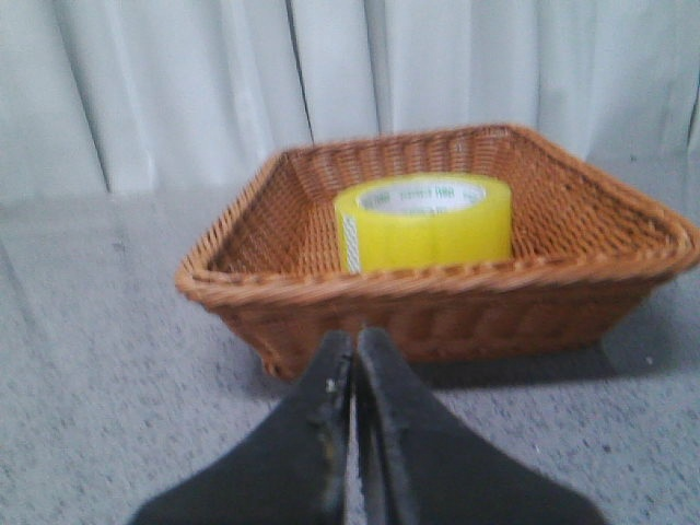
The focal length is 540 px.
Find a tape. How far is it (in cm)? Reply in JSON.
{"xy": [427, 219], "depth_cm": 29.4}
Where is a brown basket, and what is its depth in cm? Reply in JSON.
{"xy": [594, 243], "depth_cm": 30.9}
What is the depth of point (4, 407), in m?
0.28
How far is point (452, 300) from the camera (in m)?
0.23
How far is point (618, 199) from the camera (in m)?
0.30
